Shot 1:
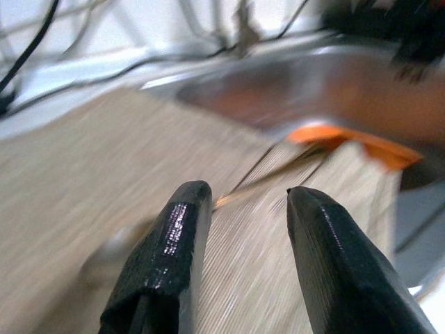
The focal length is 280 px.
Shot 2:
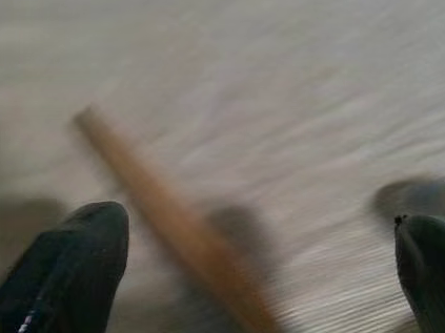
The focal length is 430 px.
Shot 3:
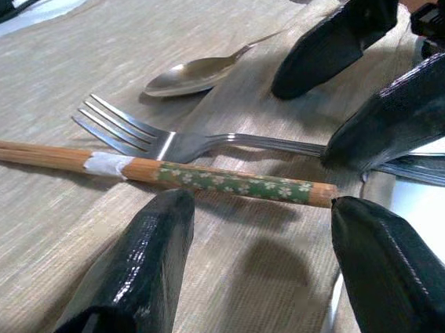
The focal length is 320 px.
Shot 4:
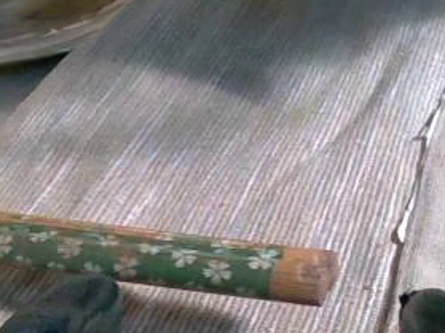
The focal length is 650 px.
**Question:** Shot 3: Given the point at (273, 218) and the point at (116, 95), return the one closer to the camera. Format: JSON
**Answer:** {"value": "point at (273, 218)"}

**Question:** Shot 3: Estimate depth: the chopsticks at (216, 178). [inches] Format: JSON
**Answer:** {"value_in": 4.9}

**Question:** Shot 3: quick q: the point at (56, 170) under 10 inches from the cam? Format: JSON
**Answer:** {"value": true}

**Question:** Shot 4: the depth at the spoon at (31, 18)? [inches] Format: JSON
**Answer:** {"value_in": 8.5}

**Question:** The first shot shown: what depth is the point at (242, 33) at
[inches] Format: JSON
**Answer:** {"value_in": 20.1}

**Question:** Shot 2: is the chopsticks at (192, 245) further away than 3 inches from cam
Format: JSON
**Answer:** {"value": true}

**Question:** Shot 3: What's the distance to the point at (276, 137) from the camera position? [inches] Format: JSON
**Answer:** {"value_in": 6.5}

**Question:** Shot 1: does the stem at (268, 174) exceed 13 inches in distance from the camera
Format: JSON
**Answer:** {"value": false}

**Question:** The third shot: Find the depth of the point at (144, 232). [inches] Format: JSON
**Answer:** {"value_in": 2.8}

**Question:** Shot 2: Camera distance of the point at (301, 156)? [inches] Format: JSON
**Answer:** {"value_in": 7.3}

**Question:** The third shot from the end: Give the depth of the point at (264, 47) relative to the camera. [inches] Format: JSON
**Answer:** {"value_in": 9.2}

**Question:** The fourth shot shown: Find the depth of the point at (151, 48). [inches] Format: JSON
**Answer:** {"value_in": 7.5}

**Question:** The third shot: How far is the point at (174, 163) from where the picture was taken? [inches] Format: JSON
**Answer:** {"value_in": 5.4}

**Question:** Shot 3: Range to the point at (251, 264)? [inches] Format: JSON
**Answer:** {"value_in": 4.6}

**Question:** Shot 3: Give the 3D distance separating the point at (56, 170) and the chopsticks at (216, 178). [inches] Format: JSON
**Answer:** {"value_in": 3.7}

